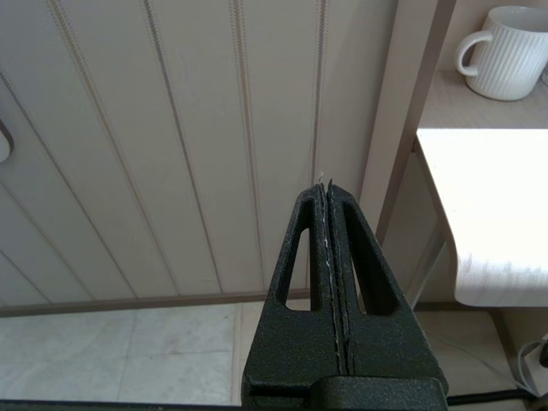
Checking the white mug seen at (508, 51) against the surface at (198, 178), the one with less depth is the white mug seen at (508, 51).
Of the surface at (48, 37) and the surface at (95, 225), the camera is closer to the surface at (48, 37).
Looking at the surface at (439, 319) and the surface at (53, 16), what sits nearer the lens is the surface at (53, 16).
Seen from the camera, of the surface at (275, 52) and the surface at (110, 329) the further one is the surface at (110, 329).
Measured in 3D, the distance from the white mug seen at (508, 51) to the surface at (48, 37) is 67 cm.
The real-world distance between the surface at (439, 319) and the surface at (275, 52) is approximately 98 cm.
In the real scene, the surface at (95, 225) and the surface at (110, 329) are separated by 44 cm, point to point.
